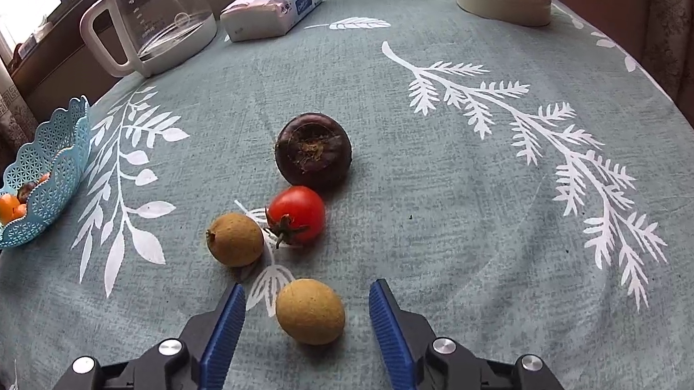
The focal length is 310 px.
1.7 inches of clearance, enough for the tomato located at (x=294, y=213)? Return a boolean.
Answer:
True
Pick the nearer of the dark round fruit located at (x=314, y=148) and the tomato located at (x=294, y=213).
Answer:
The tomato
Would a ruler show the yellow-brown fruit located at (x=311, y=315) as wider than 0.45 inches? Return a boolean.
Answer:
True
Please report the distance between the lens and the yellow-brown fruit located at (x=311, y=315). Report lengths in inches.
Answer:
About 4.2 inches
